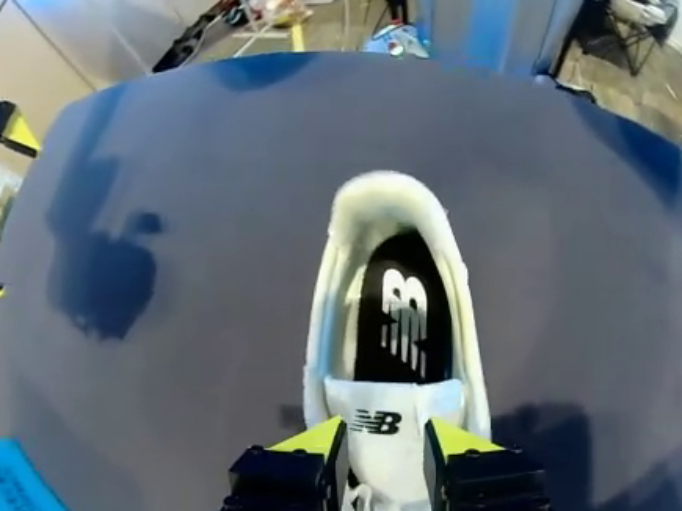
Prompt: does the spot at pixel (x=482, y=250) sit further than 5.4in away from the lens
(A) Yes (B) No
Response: (A) Yes

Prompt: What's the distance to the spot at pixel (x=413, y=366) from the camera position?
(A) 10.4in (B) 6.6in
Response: (B) 6.6in

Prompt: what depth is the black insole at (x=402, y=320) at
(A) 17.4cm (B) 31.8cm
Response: (A) 17.4cm

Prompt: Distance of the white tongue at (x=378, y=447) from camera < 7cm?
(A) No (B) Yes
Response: (A) No

